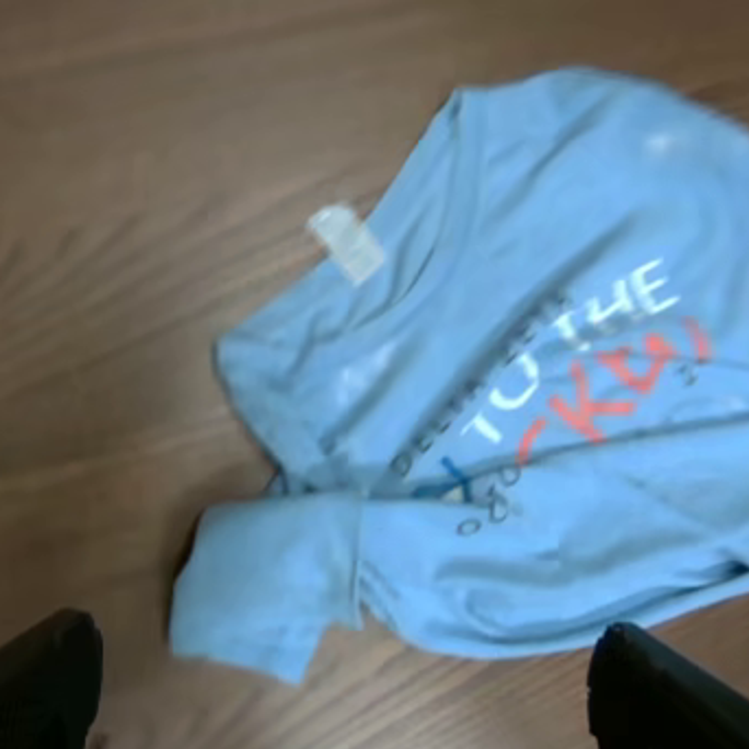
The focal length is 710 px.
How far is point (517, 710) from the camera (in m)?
0.452
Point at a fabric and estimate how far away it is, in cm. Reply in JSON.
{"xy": [623, 415], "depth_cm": 46.6}
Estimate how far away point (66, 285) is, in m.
0.393
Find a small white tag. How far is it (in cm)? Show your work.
Position in the image: (344, 237)
Edges: (324, 209), (372, 272)
Span in pixels = sqrt((372 - 324)**2 + (272 - 209)**2) = 79 px
Actual span ~ 4.7 cm
Depth = focal length * actual span / span in pixels = 710 * 4.7 / 79 = 42.2 cm
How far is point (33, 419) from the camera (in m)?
0.390
